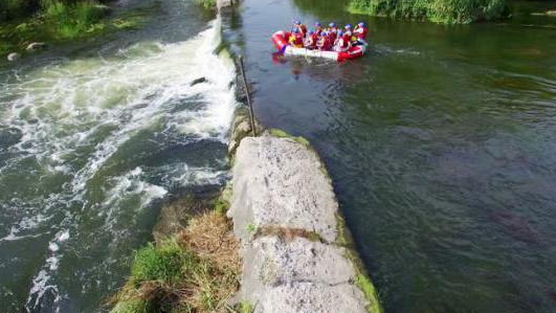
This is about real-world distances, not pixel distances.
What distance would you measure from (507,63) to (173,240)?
13282 millimetres

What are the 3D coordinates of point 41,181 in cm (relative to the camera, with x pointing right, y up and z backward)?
(-539, -57, -1096)

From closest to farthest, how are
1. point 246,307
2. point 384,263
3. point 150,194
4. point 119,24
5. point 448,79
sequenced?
point 246,307, point 384,263, point 150,194, point 448,79, point 119,24

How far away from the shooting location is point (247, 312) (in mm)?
6209

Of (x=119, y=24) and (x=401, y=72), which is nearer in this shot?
(x=401, y=72)

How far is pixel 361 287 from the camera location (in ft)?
21.3

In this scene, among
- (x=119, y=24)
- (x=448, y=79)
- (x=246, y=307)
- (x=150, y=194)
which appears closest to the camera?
(x=246, y=307)

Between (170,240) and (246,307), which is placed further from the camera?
(170,240)

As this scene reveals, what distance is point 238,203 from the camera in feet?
27.6

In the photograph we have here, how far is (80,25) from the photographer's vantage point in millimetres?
21972

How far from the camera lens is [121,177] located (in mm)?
10871

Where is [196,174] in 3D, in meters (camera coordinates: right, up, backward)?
(-1.86, -0.40, -10.78)

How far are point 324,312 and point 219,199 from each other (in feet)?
13.5

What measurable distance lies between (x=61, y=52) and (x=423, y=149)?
1537 centimetres

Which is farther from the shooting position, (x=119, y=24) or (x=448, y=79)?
(x=119, y=24)

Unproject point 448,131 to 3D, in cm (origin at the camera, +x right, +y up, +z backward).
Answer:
(429, 63, -1151)

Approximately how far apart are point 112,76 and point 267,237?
38.6 feet

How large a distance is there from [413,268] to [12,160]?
9.96m

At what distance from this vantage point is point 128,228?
9.20 m

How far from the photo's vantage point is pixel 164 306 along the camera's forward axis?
683 centimetres

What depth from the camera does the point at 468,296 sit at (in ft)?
22.9

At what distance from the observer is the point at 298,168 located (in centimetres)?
902

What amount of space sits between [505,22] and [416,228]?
15.5 m
